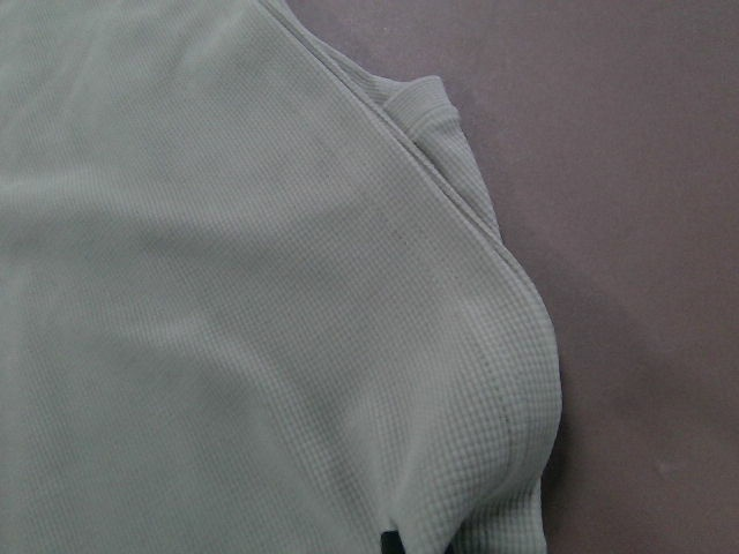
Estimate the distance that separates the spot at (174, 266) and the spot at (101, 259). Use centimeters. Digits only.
4.0
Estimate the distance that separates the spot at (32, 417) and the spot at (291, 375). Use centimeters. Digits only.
12.1
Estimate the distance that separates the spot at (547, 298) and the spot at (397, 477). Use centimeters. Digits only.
7.7
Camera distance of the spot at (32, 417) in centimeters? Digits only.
22.8
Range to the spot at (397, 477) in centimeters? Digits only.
16.8
